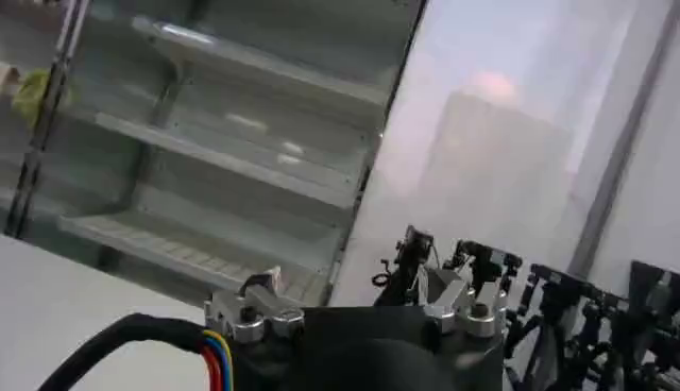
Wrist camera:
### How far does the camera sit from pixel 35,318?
0.53 metres.

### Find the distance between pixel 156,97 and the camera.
The depth is 1.44 metres.

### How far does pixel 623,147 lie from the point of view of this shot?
Maybe 1.61 metres.

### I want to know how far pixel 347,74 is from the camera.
The depth is 1.50 metres.

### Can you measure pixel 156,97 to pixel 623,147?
They're about 2.08 metres apart.

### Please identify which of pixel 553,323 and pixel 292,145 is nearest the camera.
That would be pixel 553,323.

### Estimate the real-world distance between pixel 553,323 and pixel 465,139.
They're about 0.85 metres apart.

